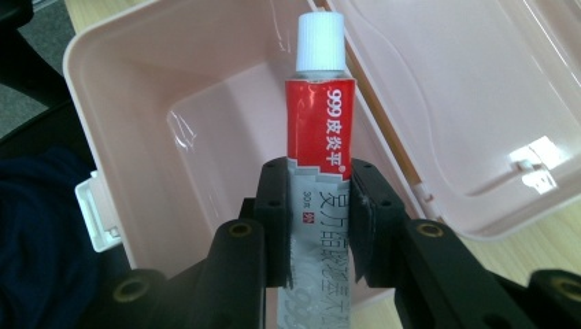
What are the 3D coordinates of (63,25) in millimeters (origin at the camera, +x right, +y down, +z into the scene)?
(-796, -488, 1040)

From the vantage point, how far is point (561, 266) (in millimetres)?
262

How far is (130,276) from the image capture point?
0.201 ft

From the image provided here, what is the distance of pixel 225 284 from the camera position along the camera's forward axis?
0.055 meters

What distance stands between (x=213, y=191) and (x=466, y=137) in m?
0.235

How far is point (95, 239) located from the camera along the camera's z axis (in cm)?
18.4

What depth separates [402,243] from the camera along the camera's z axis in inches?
2.84

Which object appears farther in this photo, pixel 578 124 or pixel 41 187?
pixel 41 187

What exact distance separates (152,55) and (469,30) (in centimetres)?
26.9

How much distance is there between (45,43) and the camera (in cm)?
103.8

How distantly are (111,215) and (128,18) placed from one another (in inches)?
5.03

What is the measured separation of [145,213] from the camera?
7.73 inches

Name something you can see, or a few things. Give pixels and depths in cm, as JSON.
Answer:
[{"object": "tube", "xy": [319, 206], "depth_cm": 9.0}, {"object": "pink box", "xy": [129, 137], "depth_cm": 21.9}]

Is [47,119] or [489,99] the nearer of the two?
[489,99]

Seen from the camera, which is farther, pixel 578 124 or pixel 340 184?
pixel 578 124

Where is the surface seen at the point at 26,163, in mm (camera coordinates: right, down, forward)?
(-325, 0, 365)

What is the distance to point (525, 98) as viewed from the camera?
0.810ft

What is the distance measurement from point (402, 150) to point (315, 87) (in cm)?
10.8
